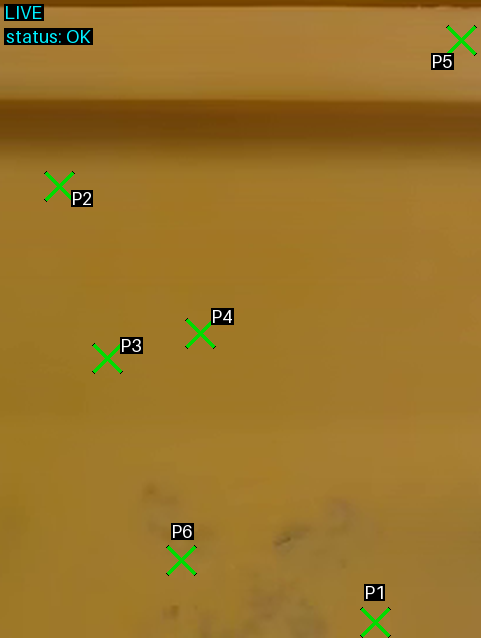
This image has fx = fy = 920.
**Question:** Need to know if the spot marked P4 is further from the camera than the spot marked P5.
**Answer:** yep

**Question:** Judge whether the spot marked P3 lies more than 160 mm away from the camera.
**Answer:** yep

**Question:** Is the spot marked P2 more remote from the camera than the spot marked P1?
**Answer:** nope

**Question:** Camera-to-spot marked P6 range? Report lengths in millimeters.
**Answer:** Roughly 247 mm from the viewpoint.

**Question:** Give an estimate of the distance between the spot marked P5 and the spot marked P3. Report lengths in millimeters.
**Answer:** My estimate is 119 mm.

